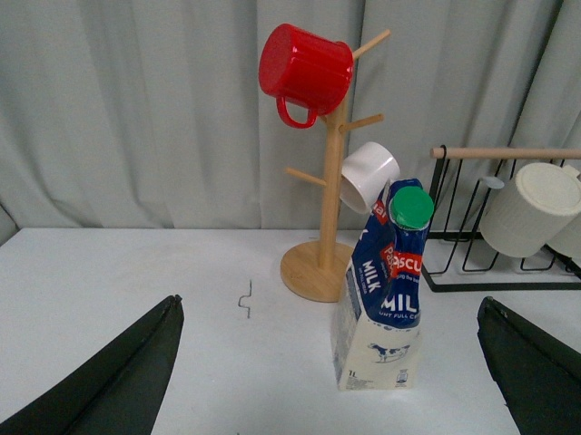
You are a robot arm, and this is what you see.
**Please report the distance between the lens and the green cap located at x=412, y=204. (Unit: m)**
Looks like 0.260 metres.

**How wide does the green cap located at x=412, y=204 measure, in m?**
About 0.029 metres, judging by the image.

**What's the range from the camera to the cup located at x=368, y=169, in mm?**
The depth is 436 millimetres.

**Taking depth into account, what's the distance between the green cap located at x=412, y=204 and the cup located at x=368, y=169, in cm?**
Roughly 18.4 centimetres in a straight line.

